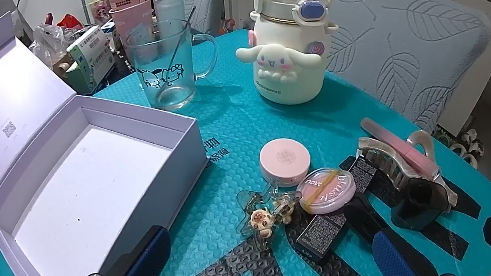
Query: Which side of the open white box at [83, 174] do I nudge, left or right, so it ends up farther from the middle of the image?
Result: right
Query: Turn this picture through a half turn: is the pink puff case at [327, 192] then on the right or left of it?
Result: left
